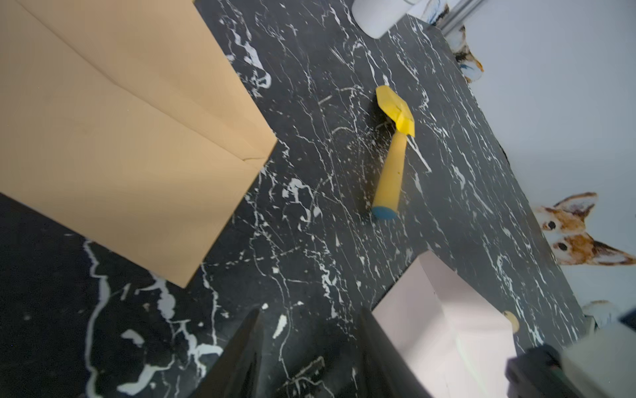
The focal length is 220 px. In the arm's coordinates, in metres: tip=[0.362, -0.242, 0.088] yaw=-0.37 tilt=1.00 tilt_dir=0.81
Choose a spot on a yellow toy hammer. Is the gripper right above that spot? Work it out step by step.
Yellow toy hammer: at (392, 104)
Where the gripper would land: (256, 312)
Offset right in the image ~ 0.141 m
Offset up in the image ~ 0.217 m
Image right, in the arm's axes = (cos(yaw), sin(yaw)) = (cos(-0.37), sin(-0.37)) = (0.932, -0.362)
Image up, in the arm's axes = (-sin(yaw), cos(yaw)) = (0.362, 0.932)
Move = offset right * image right + offset up * image up = 0.141 * (0.932, -0.362) + 0.217 * (0.362, 0.932) = (0.210, 0.151) m
Target = tip + move = (0.362, -0.242) + (0.210, 0.151) = (0.572, -0.091) m
Distance to move = sqrt(0.210**2 + 0.151**2) = 0.259 m
Lined up (within 0.02 m)? 0.259 >= 0.02, so no
